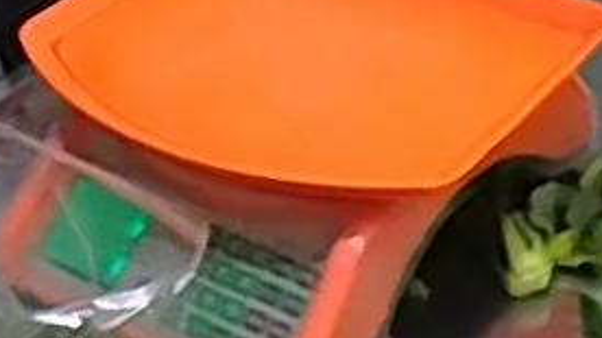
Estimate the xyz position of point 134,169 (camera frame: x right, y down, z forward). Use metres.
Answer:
(-0.093, 0.000, 0.814)

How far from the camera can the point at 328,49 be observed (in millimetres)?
822

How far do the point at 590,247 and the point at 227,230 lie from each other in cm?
20.7

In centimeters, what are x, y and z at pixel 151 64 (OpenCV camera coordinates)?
(-8.5, -6.0, 83.0)

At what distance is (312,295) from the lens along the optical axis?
74.1cm

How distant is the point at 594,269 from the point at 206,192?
22.9cm

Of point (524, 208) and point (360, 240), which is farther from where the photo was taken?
point (524, 208)

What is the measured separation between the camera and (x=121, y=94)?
0.81 m

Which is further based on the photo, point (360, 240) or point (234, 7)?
point (234, 7)

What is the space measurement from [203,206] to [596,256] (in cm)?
22.4

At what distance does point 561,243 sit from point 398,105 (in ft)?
0.41

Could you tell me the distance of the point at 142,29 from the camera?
2.821ft

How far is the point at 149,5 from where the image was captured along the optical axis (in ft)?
2.87

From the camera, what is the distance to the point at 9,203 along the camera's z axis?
0.88 m

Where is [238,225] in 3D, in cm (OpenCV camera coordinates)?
(-3.3, 3.1, 77.8)

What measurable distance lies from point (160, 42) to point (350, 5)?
113mm

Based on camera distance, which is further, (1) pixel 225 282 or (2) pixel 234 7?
(2) pixel 234 7

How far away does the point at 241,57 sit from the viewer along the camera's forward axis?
82.4cm

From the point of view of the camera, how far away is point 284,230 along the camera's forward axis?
2.507 feet

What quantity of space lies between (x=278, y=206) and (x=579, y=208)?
0.571 feet

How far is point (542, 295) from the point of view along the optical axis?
2.689 ft
